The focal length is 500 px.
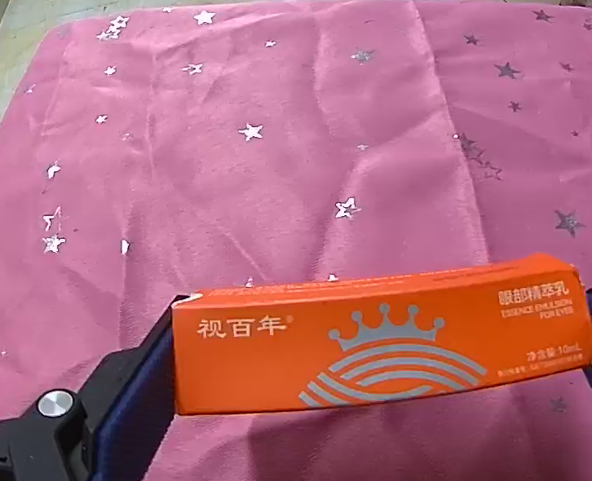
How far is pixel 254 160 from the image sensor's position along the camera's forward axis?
0.203m

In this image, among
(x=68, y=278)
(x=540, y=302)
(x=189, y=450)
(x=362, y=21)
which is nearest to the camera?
(x=540, y=302)

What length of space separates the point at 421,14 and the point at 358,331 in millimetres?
223

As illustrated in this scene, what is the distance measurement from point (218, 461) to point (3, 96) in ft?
5.532

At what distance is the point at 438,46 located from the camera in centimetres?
24.2

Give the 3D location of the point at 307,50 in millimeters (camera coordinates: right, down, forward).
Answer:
(4, -95, 240)

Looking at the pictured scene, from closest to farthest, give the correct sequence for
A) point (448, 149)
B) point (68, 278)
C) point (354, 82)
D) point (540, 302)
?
point (540, 302) < point (68, 278) < point (448, 149) < point (354, 82)

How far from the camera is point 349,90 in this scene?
224 millimetres

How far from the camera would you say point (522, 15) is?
25.9cm

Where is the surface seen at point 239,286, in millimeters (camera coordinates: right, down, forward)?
(-20, 16, 172)

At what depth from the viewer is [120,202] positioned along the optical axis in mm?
193

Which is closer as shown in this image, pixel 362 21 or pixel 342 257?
pixel 342 257

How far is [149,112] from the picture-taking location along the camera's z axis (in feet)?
0.726

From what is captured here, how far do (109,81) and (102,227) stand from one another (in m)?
0.090

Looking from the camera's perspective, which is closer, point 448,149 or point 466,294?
point 466,294

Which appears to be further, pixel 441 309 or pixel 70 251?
pixel 70 251

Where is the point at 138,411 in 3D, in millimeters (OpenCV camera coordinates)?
(-30, 32, 87)

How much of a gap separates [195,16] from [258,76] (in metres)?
0.069

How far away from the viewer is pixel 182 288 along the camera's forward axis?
0.172 metres

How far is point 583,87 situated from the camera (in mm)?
222

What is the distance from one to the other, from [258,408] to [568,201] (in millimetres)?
155

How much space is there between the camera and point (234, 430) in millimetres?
144

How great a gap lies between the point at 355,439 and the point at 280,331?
0.060 m
